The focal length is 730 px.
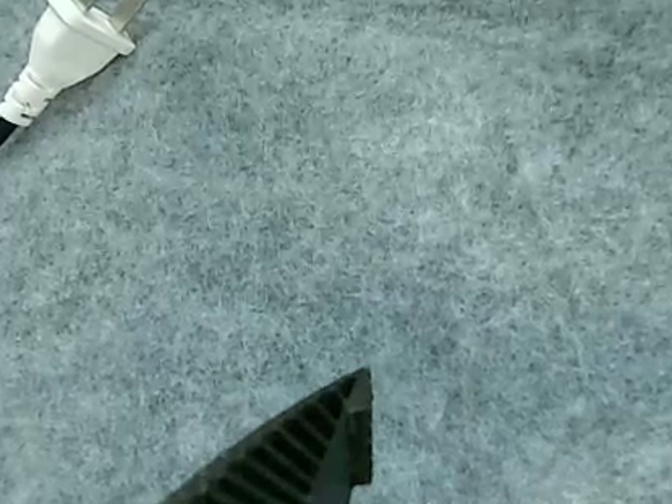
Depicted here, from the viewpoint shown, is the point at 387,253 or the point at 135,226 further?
the point at 135,226

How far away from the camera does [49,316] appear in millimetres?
196

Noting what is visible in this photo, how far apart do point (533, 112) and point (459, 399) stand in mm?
66

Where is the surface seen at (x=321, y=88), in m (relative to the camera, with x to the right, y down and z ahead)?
(-0.003, -0.040, 0.184)

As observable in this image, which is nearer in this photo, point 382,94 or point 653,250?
point 653,250

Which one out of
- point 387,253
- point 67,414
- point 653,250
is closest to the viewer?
point 653,250

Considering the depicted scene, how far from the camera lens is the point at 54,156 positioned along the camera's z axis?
0.210 meters

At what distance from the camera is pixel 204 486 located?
9.7 centimetres

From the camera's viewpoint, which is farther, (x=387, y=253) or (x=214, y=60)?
(x=214, y=60)

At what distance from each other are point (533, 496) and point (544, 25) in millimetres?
104

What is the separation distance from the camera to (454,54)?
174 millimetres

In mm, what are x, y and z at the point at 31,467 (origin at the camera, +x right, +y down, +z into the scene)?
(-74, 53, 186)

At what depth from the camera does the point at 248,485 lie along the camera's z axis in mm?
99

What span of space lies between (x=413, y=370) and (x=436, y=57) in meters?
0.075

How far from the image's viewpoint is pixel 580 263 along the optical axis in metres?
0.149

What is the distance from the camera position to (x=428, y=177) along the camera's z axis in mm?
167

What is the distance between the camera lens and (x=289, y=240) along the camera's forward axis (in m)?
0.176

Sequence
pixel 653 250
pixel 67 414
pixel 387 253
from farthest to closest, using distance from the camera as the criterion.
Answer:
pixel 67 414, pixel 387 253, pixel 653 250

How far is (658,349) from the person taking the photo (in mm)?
140

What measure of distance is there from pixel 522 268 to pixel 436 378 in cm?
3.0

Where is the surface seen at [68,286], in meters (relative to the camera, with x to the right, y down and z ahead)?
(-0.069, 0.009, 0.196)

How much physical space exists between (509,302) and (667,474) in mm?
46

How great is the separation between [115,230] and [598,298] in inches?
4.80
